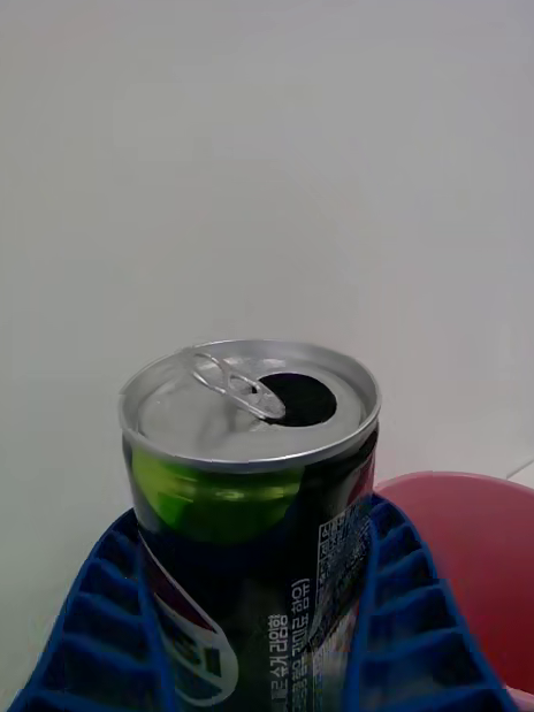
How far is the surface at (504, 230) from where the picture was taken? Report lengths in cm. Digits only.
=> 46.7
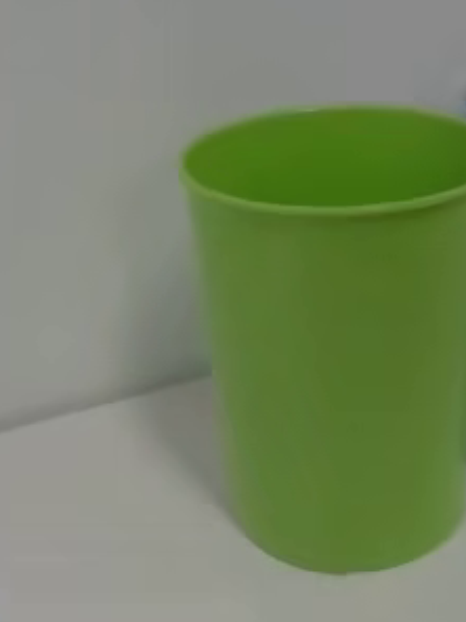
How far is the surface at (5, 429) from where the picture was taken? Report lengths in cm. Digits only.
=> 61.7
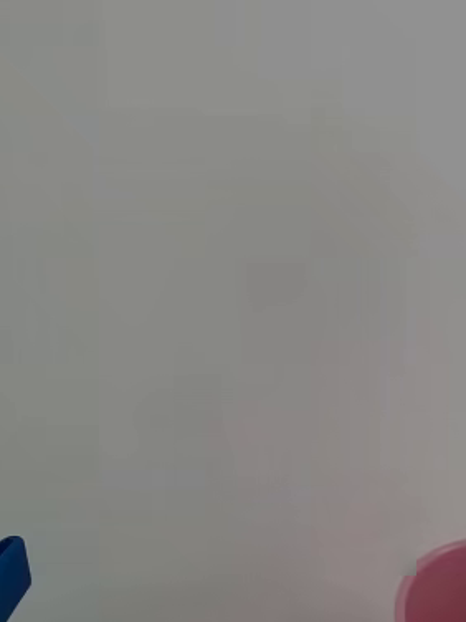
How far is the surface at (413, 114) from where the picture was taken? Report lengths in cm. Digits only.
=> 36.8
